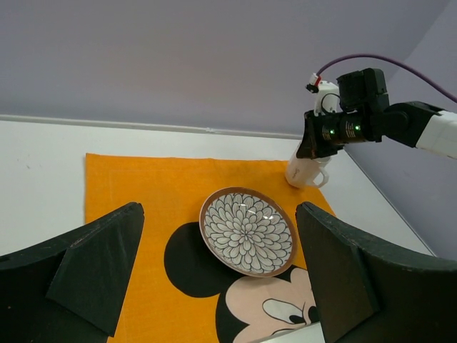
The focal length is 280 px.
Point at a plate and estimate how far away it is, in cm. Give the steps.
Pixel: (247, 231)
Edge pixels: (202, 205), (294, 258)
Apparent size = sqrt((294 - 202)^2 + (258 - 205)^2) = 106 px
True size: about 20.4 cm
Distance = focal length * true size / apparent size = 280 * 20.4 / 106 = 53.9 cm
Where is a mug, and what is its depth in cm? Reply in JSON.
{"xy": [305, 171], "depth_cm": 67.7}
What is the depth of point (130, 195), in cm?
54.7
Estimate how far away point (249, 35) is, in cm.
64.8
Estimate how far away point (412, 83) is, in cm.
83.1
